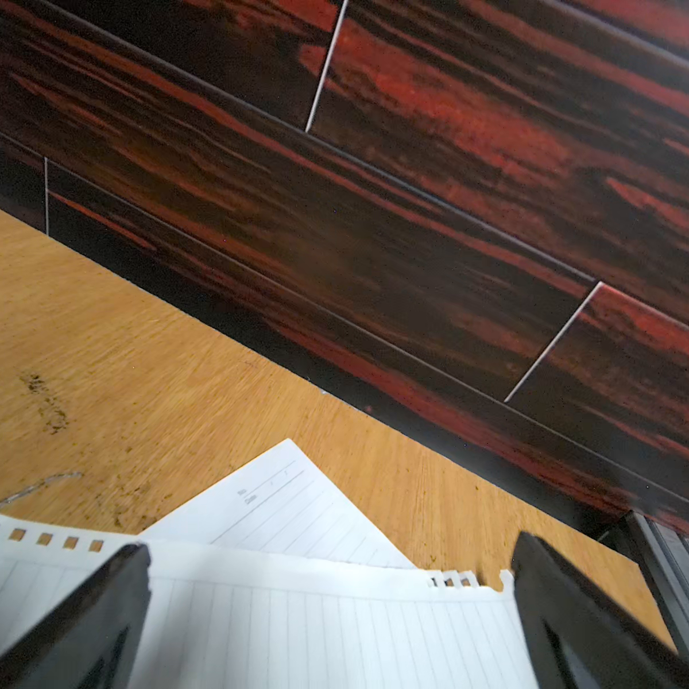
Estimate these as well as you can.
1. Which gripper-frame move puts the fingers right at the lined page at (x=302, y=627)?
left by 0.8 centimetres, down by 8.5 centimetres and forward by 3.3 centimetres
